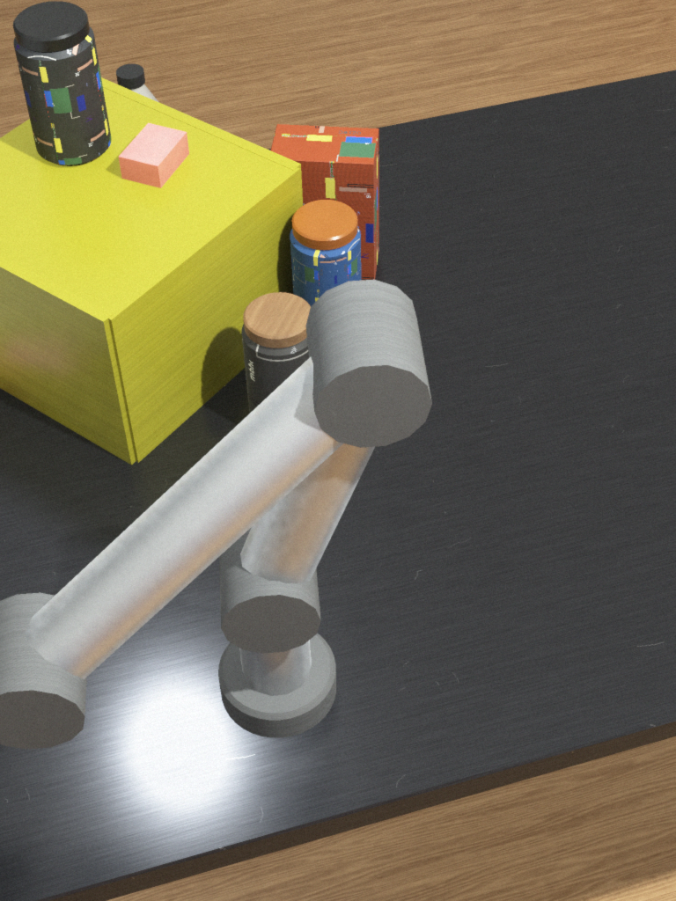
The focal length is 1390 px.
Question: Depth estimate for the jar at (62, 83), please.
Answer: 1.284 m

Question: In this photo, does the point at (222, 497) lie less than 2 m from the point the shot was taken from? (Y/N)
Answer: Y

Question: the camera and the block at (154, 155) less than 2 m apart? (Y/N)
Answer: Y

